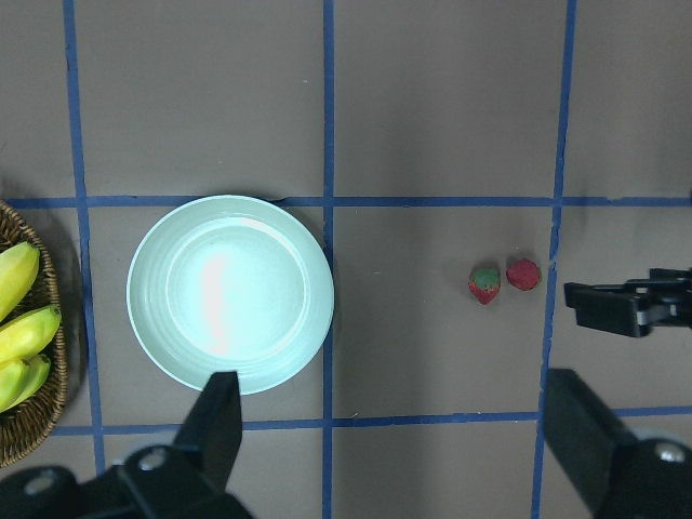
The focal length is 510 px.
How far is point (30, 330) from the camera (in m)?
0.436
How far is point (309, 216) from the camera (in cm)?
50.7
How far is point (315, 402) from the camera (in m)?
0.536
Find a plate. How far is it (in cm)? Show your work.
Pixel: (231, 283)
Opposite edges: (128, 282), (333, 305)
Span in the image = sqrt((333 - 128)^2 + (305 - 282)^2) = 206 px
Physical span: about 19.6 cm
Depth = focal length * physical span / span in the image = 510 * 19.6 / 206 = 48.5 cm
